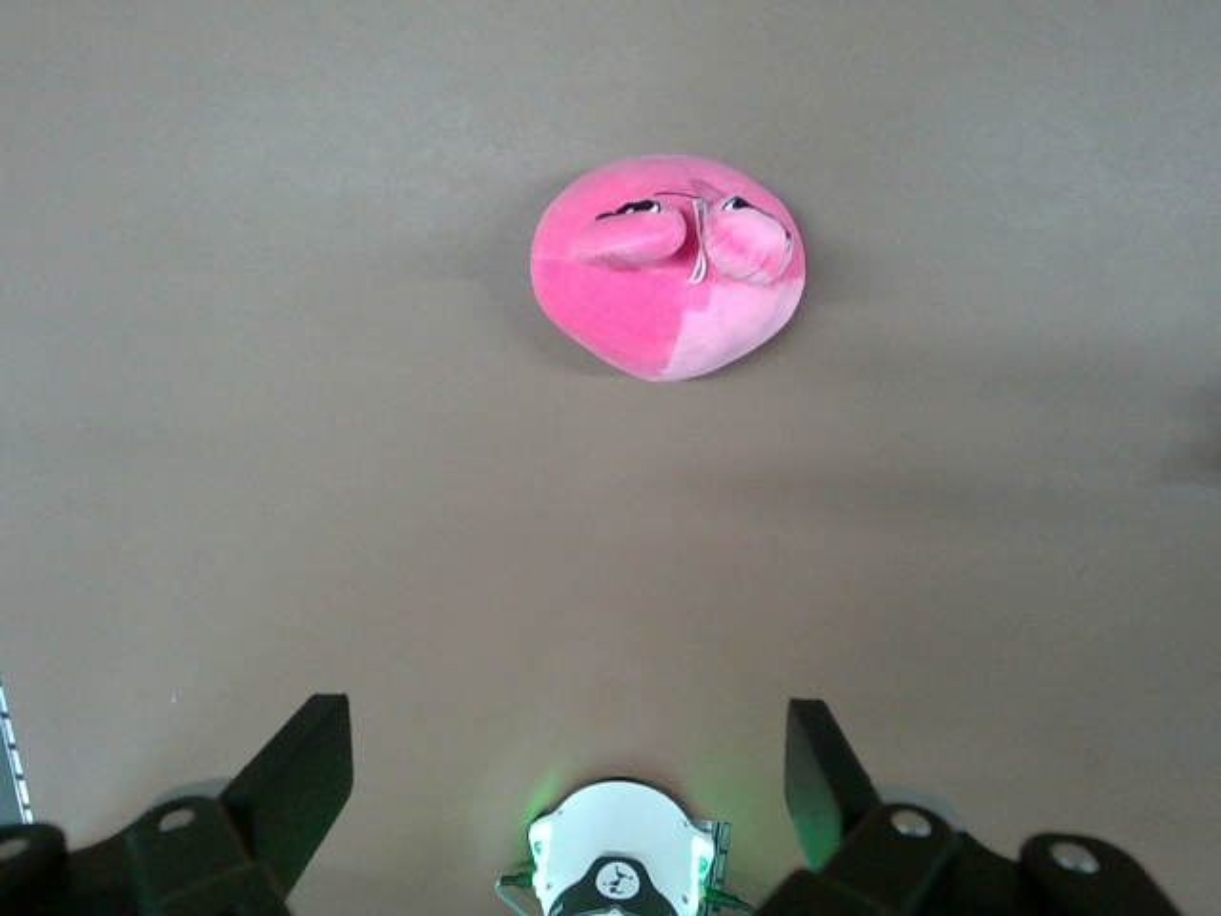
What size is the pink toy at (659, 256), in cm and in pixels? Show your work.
True span ≈ 16.6 cm
Opposite edges: (565, 190), (772, 336)
Span in the image = sqrt((772 - 565)^2 + (336 - 190)^2) = 253 px
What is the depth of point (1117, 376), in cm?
55.7
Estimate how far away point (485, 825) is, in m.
0.739
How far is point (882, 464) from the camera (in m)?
0.593
